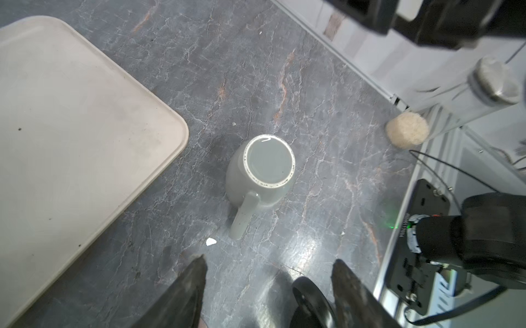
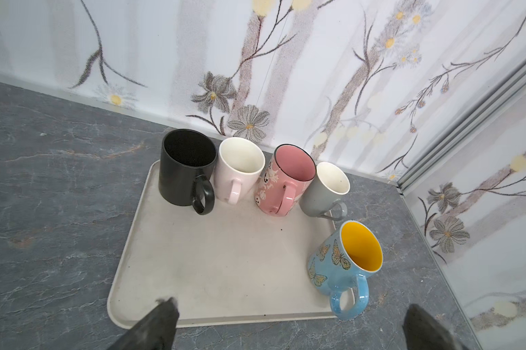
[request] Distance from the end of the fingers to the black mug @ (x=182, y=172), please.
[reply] about 303 millimeters
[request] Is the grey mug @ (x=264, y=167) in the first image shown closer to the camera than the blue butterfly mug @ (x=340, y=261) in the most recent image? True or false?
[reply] true
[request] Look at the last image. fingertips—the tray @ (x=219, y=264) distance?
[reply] about 304 millimeters
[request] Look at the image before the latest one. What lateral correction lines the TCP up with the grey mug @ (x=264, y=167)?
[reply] 2 millimeters to the left
